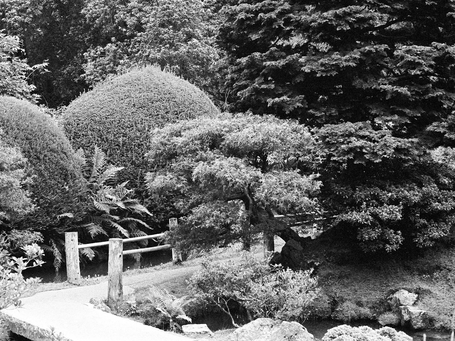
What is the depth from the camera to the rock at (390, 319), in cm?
867.2
